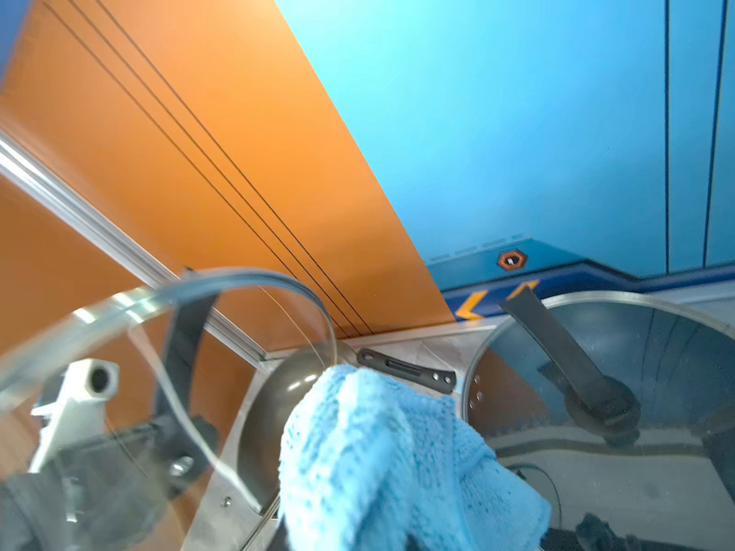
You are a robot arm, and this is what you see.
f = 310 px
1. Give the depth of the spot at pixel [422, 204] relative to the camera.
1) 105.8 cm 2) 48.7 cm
2
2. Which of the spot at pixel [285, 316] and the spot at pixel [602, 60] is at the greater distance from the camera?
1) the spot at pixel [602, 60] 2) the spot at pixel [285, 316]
2
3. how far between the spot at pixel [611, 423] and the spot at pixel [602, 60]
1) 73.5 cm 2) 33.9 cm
2
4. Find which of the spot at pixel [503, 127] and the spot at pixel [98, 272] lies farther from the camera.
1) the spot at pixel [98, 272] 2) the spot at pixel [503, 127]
1
